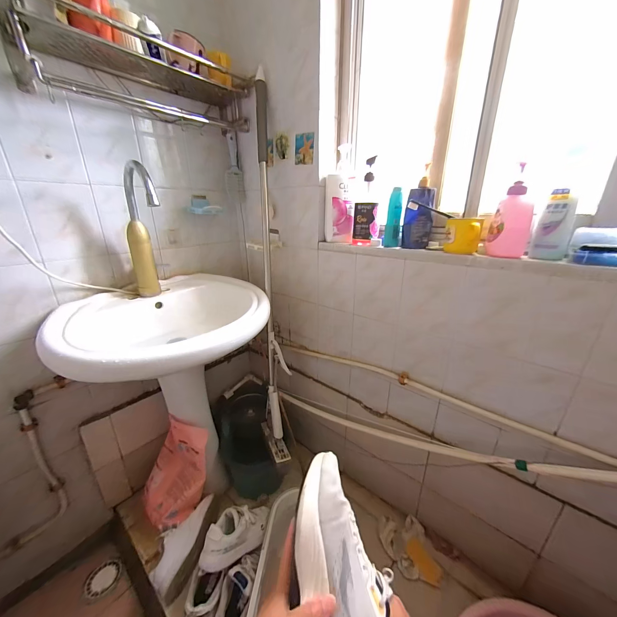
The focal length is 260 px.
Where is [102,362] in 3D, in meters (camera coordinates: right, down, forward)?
(-0.408, 0.107, 0.520)

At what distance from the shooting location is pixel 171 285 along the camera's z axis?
0.919m

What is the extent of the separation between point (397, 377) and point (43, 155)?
1.136 metres

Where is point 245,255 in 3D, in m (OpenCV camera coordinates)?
(-0.266, -0.223, 1.109)

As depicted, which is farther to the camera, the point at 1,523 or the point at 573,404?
the point at 1,523

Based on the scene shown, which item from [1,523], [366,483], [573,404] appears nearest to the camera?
[573,404]

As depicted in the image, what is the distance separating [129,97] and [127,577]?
148.1 cm

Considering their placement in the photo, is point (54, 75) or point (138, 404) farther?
point (138, 404)

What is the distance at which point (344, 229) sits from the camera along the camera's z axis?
85.0 cm

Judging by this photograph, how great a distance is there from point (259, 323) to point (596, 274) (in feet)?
2.360

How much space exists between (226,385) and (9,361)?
0.743 metres

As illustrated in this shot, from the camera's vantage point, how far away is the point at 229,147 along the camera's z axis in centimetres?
96.9

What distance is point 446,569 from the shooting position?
2.750ft

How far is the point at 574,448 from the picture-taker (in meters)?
0.590

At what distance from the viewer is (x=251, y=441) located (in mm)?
1079

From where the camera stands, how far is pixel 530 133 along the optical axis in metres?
0.590

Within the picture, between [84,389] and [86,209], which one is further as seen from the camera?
[84,389]

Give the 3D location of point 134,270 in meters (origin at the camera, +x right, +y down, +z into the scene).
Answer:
(-0.547, -0.119, 0.830)

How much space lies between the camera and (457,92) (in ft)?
2.090

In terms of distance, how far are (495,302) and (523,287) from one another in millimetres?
60

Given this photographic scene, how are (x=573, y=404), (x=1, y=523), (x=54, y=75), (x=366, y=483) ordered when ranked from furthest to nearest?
(x=366, y=483)
(x=1, y=523)
(x=54, y=75)
(x=573, y=404)

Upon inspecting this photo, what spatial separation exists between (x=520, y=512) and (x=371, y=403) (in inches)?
18.28

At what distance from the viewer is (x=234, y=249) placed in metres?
1.134
